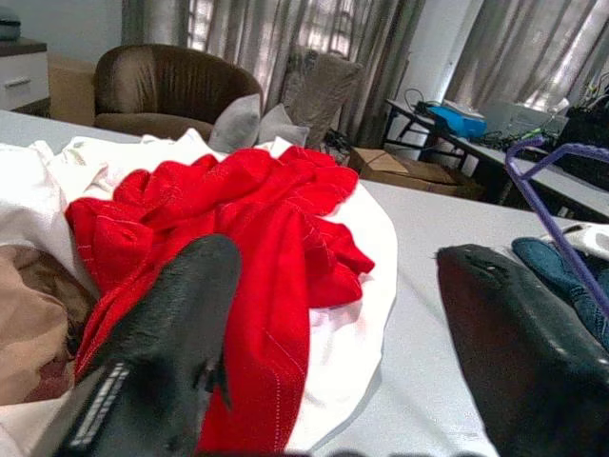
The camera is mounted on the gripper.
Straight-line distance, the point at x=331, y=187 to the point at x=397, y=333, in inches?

10.7 inches

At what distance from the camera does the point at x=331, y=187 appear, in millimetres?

550 millimetres

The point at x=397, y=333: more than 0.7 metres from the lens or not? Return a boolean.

false

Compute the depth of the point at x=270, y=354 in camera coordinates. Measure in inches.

6.1 inches

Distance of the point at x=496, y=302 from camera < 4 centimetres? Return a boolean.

false

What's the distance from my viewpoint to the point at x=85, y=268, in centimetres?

20.9 centimetres

